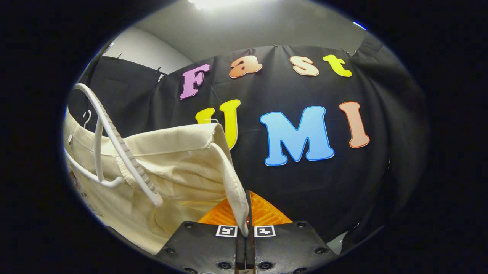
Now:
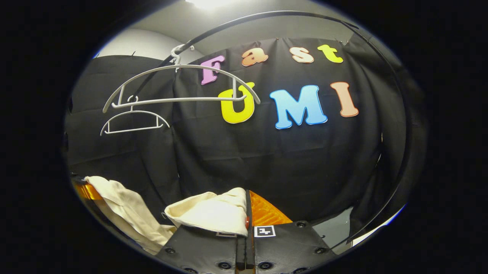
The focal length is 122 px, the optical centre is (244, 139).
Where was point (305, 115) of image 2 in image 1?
[305, 149]
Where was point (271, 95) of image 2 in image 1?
[262, 119]
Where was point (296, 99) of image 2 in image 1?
[296, 126]
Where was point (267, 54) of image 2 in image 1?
[262, 64]
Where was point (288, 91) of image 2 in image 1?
[285, 114]
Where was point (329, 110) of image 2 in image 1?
[336, 140]
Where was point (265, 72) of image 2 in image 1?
[256, 86]
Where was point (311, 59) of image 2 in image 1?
[315, 71]
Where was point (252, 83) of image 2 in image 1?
[238, 101]
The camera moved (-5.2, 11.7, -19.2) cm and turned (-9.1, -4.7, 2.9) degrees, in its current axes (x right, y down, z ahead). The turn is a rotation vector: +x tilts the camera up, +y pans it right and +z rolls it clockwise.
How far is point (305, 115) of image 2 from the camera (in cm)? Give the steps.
In image 1: (305, 149)
Lens distortion: too large to triangulate
Depth by eye ≈ 66.1 cm
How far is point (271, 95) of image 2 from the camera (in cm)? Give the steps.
In image 1: (262, 119)
Lens distortion: too large to triangulate
Depth by eye ≈ 73.0 cm
